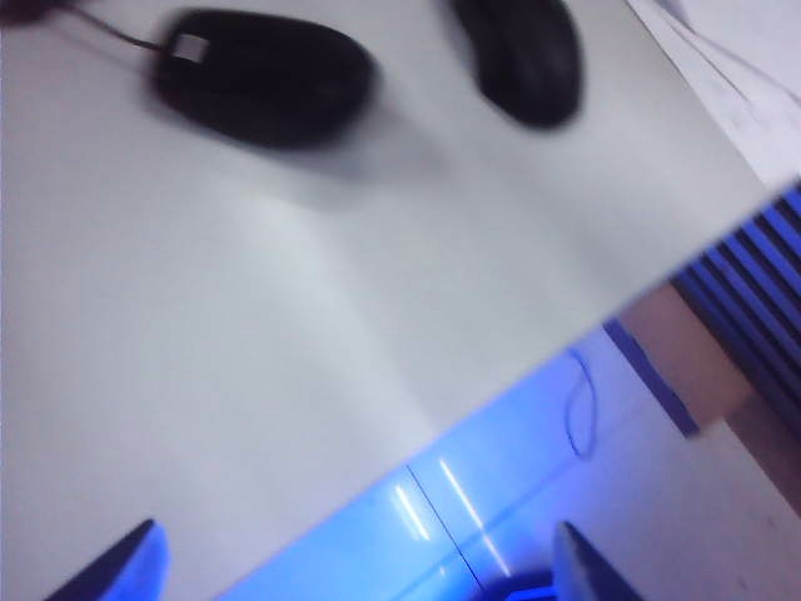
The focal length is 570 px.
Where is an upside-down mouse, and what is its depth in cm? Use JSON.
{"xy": [262, 77], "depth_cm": 26.6}
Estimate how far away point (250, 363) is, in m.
0.251
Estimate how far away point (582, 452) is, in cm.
106.4
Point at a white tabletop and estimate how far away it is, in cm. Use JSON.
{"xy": [252, 376], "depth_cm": 24.9}
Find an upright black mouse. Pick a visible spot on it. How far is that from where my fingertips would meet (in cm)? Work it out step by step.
Where the fingertips would meet: at (355, 529), depth ≈ 9.5 cm
Upright black mouse: at (522, 56), depth ≈ 31.7 cm
Forward = object depth - fingertip depth = 31.7 - 9.5 = 22.2 cm
Right of the fingertips ≈ 7.1 cm
Down from the fingertips ≈ -17.4 cm
Distance = √(forward² + right² + down²) = √(22.2² + 7.1² + (-17.4)²) = 29.1 cm
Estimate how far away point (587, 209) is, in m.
0.323
